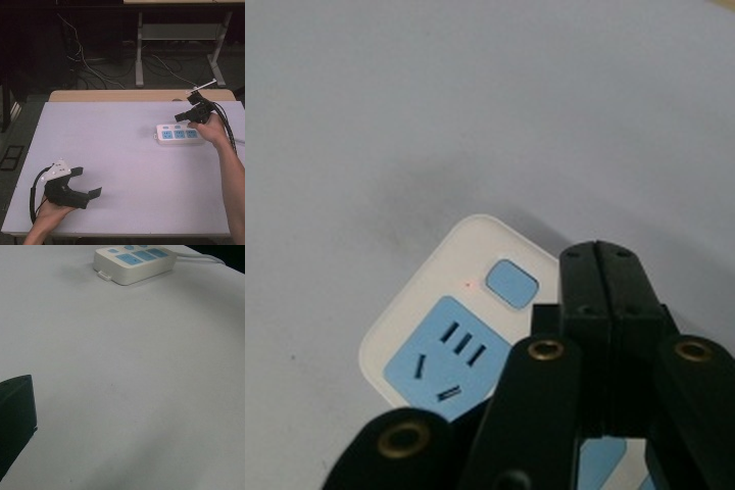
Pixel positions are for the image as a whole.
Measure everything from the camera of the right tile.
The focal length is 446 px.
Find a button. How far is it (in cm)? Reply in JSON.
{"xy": [513, 282], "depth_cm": 14.7}
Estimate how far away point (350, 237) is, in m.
0.204
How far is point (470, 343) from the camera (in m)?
0.143
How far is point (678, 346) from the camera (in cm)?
7.3
